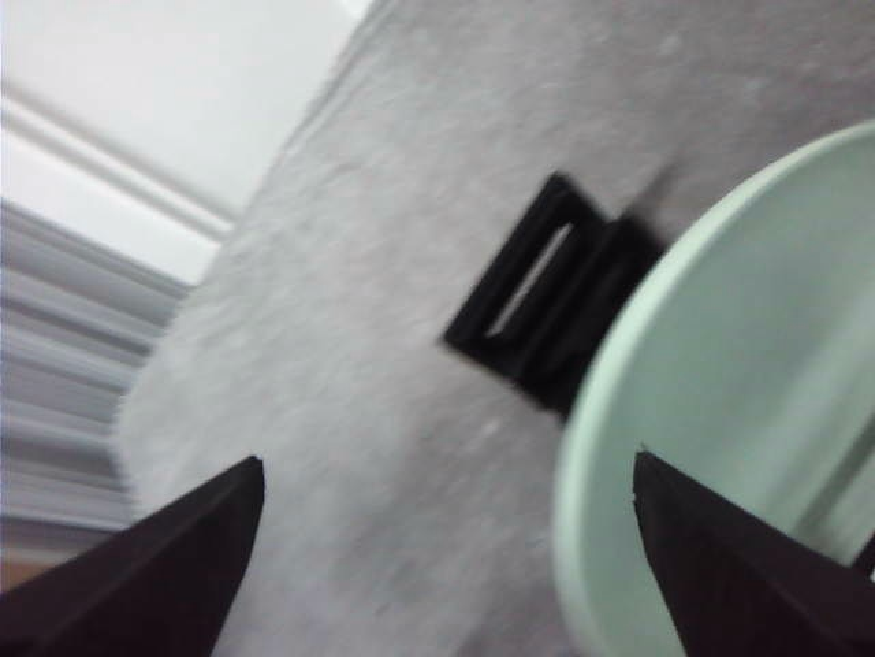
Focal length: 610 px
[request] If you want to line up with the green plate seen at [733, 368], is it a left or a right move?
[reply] right
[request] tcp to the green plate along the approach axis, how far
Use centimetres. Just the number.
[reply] 7.3
